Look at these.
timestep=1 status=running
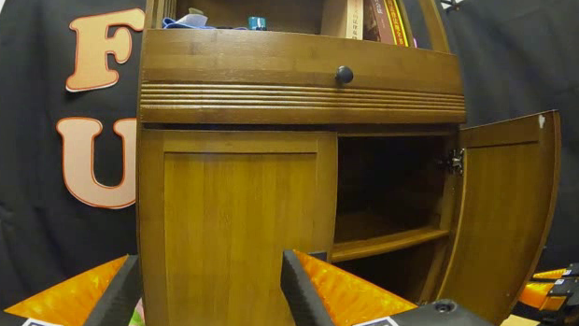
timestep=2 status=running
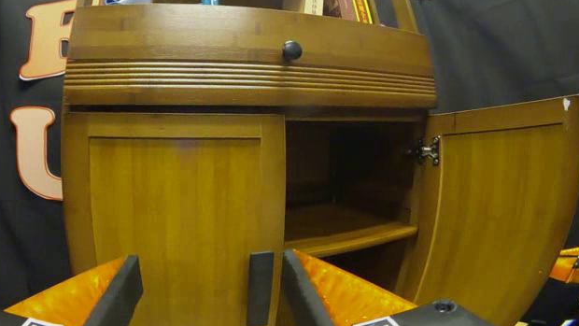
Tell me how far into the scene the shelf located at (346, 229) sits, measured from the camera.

approximately 21.1in

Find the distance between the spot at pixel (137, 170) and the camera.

approximately 12.7in

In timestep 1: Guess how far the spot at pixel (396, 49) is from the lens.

approximately 18.1in

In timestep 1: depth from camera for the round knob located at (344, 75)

approximately 16.3in

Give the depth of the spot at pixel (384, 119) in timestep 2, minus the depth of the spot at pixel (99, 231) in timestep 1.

-13.8in

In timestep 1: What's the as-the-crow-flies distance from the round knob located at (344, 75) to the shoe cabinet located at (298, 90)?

approximately 2.9in

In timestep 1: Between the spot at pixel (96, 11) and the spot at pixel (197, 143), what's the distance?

approximately 33.2in

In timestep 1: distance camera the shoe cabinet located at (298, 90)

approximately 16.1in

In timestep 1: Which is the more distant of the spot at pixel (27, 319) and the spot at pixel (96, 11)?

the spot at pixel (96, 11)

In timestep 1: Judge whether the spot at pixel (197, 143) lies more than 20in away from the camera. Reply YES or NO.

NO

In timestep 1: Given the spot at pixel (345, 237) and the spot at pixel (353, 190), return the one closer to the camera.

the spot at pixel (345, 237)

